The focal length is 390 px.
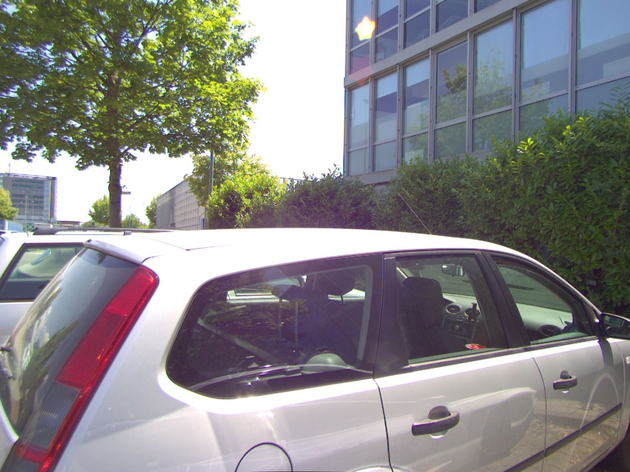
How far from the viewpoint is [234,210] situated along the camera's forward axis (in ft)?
41.0

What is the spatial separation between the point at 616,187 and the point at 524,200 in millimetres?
1015

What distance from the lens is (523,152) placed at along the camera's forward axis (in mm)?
5428

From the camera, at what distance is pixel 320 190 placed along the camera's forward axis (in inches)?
366

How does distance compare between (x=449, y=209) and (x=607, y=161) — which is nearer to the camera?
(x=607, y=161)

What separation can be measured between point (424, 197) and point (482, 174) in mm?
1626

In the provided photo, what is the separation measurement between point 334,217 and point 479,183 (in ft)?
12.3

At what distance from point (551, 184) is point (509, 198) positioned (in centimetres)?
52

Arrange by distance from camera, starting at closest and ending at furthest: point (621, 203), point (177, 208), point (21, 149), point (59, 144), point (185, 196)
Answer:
point (621, 203) → point (21, 149) → point (59, 144) → point (185, 196) → point (177, 208)

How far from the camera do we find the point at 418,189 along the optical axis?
7.64 metres

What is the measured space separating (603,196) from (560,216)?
1.58 ft

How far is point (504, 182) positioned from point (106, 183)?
8.16m

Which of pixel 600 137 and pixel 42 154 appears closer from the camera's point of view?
pixel 600 137

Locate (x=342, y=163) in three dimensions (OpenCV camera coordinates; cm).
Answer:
(101, -261, 1445)

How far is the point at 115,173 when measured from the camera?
8.82 metres

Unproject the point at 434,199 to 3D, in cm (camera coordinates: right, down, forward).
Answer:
(224, -66, 740)

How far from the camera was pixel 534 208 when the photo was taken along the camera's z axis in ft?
17.5

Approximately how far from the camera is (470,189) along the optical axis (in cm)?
628

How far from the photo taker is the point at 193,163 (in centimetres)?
1918

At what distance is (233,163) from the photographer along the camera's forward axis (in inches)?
845

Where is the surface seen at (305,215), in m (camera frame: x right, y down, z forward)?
(-0.24, -0.48, 9.30)

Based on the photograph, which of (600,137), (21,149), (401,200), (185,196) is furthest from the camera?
(185,196)
